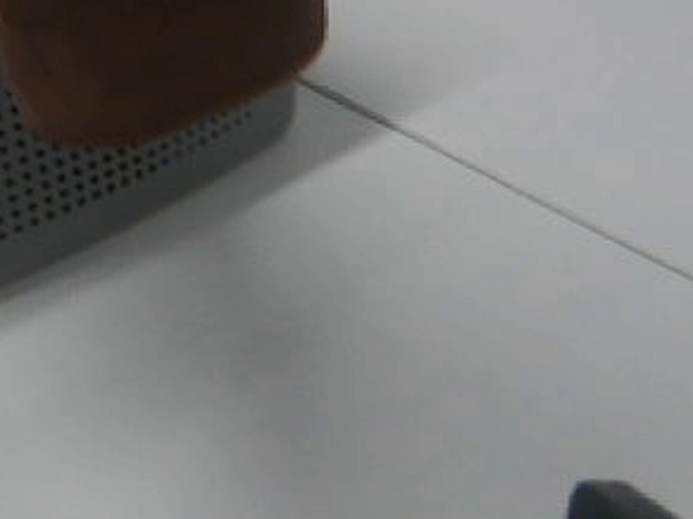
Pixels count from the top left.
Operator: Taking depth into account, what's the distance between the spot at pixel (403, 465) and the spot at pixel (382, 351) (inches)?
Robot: 3
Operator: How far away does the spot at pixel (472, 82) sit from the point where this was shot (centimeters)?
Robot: 83
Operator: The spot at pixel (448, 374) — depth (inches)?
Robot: 23
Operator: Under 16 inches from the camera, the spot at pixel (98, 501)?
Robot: No
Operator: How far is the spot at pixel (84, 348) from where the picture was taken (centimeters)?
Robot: 61
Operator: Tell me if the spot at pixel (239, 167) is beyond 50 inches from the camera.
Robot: No
